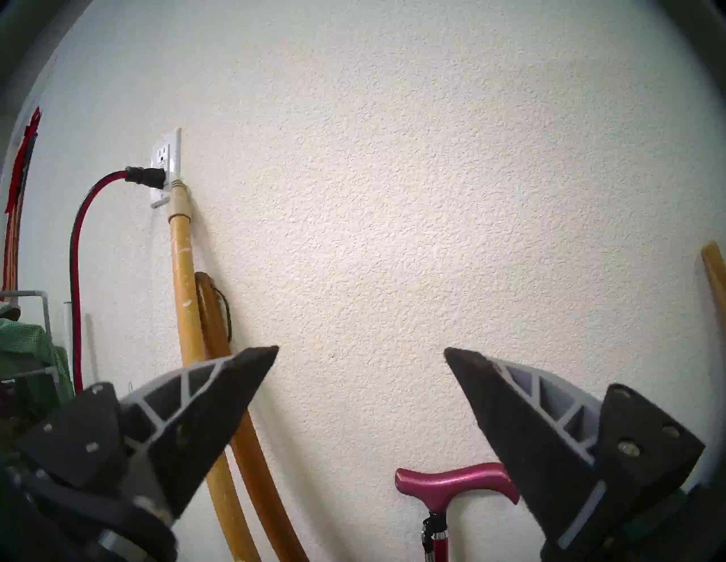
deeper of point [565, 375] and point [186, 205]	point [186, 205]
deeper of point [120, 275] and point [446, 538]	point [120, 275]
camera-to-point [333, 28] distance	29.9 centimetres
point [215, 206] distance from viewpoint	34.8 centimetres
camera-to-point [307, 284] distance	30.4 centimetres
3D distance between point [120, 275] and point [307, 284]	38.0 centimetres
measured distance point [333, 28] to point [186, 205]	29.5 centimetres
